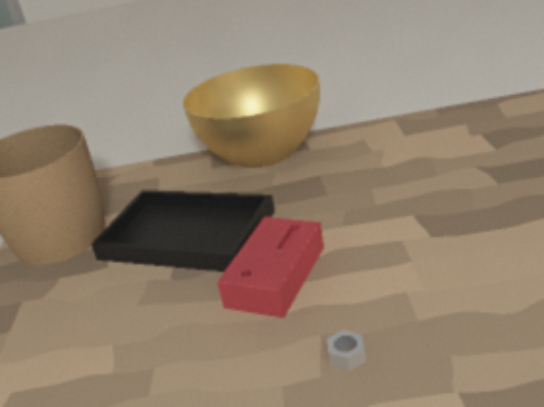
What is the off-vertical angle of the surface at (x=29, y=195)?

2°

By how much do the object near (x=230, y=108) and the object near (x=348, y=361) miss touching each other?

17 centimetres

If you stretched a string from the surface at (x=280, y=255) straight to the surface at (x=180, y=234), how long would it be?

9 centimetres

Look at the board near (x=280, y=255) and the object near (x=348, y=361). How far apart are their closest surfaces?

3 centimetres

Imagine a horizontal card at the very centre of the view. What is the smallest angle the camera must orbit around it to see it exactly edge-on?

30°

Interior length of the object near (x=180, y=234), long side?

9 centimetres

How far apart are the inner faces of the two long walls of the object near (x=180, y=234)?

6 centimetres

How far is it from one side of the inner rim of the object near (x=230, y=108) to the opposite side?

10 centimetres

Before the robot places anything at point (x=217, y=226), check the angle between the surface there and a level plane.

0°

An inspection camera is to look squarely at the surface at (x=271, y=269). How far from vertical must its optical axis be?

0°

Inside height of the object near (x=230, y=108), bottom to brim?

5 centimetres

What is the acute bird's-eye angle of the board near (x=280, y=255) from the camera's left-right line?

67°

